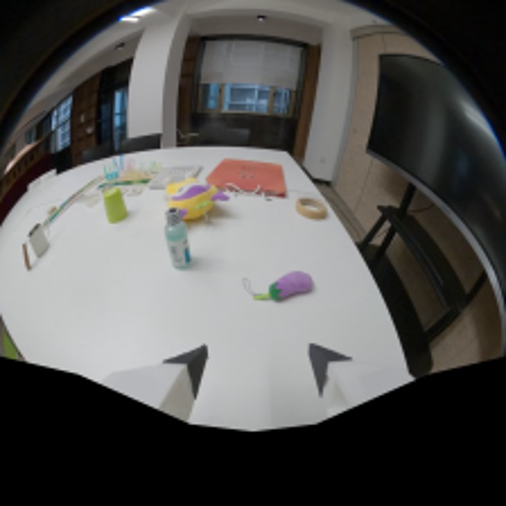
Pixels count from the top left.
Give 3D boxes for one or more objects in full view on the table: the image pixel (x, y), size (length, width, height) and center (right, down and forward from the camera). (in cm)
- purple eggplant toy: [292, 283]; [10.7, 3.4, 3.3]; [5.6, 6.2, 33.9] cm

